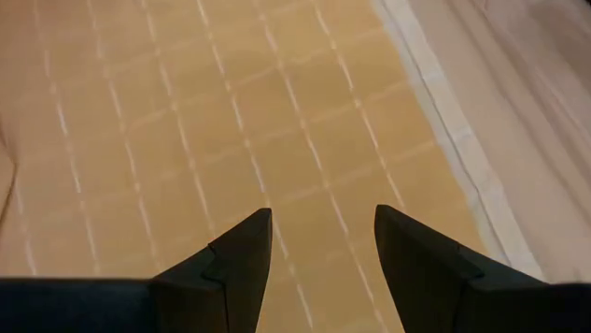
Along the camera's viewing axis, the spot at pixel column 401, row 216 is 94 millimeters out.
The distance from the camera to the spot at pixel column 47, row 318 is 34 millimeters.
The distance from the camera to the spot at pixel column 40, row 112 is 170 millimeters.
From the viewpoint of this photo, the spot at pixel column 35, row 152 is 166 millimeters away.
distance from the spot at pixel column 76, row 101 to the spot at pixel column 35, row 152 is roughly 35 millimeters
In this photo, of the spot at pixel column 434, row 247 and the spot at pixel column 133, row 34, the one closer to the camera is the spot at pixel column 434, row 247.
